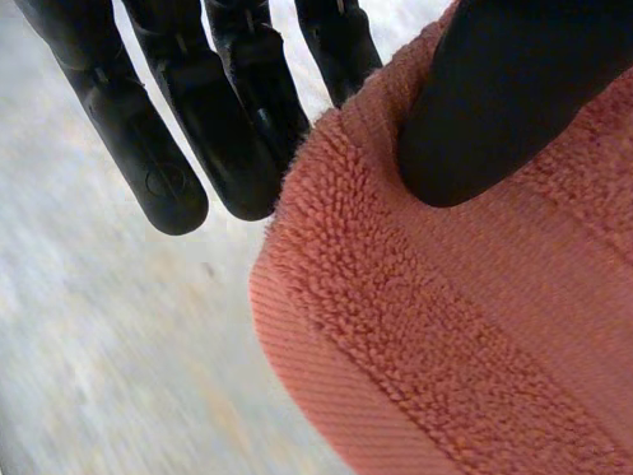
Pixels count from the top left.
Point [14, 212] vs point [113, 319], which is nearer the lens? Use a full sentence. Of point [14, 212] and point [113, 319], the lower depth value goes to point [113, 319].
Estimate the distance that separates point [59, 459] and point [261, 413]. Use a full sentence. Measured point to point, point [59, 459] and point [261, 413] are 22.0 cm apart.
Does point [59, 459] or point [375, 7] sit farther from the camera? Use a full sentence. Measured from the camera, the farther of point [59, 459] and point [375, 7] is point [375, 7].
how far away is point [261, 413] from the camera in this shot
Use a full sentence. The camera's distance to point [261, 413] comes out to 50.0 cm.
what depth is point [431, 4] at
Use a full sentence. The estimated depth of point [431, 4] from the camera is 73.9 cm.
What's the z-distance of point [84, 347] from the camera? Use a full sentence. Seen from the camera, point [84, 347] lies at a depth of 57.3 cm.
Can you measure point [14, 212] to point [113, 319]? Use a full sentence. Point [113, 319] lies at a distance from point [14, 212] of about 25.6 cm.
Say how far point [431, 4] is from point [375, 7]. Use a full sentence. The direct distance between point [431, 4] and point [375, 7] works out to 8.5 cm.
